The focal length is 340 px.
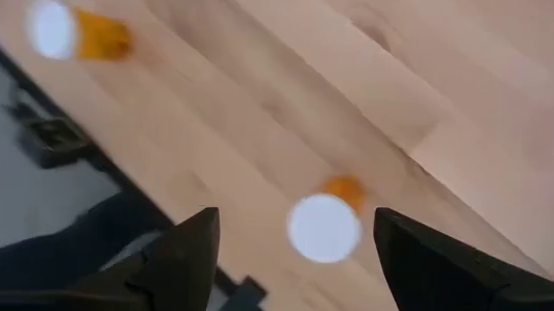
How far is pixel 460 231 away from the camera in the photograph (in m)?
0.25

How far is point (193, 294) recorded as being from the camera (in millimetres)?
78

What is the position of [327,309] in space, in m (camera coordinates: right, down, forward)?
(0.045, 0.137, 0.294)

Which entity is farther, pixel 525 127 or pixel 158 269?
pixel 525 127

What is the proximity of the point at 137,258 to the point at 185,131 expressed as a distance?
0.831ft

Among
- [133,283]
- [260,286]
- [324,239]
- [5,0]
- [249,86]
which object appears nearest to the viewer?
[133,283]

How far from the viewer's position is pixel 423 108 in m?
0.24

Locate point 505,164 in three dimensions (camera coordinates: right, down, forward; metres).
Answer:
(0.155, 0.006, 0.230)

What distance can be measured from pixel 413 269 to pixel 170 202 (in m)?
0.29

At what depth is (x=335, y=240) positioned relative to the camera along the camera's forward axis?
0.686 feet

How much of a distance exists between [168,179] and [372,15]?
0.23 m

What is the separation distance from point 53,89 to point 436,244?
16.22 inches

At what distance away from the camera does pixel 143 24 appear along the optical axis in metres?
0.31

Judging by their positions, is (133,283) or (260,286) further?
(260,286)

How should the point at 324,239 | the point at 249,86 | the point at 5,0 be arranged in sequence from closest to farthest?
the point at 324,239
the point at 249,86
the point at 5,0

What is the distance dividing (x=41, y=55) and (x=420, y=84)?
0.38m

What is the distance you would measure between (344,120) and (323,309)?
0.17 metres

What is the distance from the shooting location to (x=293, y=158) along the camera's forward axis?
0.922 ft

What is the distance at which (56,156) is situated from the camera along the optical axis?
0.31 m

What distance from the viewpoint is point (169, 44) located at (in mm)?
302

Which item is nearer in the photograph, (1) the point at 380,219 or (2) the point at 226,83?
(1) the point at 380,219

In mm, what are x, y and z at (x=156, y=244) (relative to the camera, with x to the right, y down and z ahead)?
(-27, 20, 75)

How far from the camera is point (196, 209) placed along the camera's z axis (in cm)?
32.4
